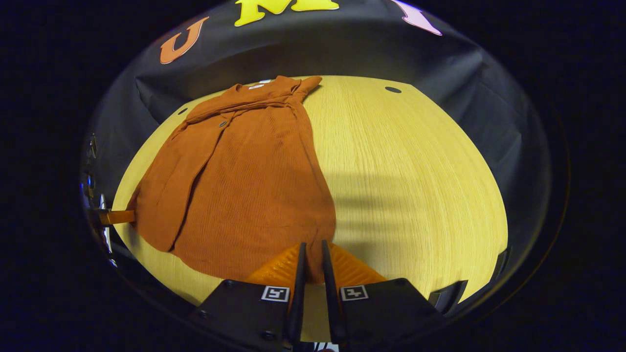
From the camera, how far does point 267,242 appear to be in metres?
0.148

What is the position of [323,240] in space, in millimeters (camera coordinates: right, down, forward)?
(9, 66, 139)

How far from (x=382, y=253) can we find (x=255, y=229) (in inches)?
5.43

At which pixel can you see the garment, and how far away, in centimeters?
(244, 181), 19.5 centimeters

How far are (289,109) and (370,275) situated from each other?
33.1cm

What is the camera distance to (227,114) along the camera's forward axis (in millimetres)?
321

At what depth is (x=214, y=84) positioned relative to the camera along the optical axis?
0.473 m

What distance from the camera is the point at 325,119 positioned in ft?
0.905

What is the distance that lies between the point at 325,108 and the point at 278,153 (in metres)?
0.169

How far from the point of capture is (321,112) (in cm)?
29.1

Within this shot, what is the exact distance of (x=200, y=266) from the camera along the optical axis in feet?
0.403

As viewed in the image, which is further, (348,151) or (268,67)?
(268,67)

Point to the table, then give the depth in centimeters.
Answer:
(415, 186), 17.4 centimeters

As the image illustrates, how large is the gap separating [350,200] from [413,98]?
0.439 metres

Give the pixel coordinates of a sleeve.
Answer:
(171, 186)

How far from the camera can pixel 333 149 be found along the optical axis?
0.736ft

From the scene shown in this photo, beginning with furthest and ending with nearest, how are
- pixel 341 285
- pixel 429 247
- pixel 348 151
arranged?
pixel 348 151 > pixel 429 247 > pixel 341 285

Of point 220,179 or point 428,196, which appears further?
point 220,179

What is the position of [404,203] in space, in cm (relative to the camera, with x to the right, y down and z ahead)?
(10.7, 3.1, 16.3)

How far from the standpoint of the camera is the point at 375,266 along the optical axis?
12.5cm
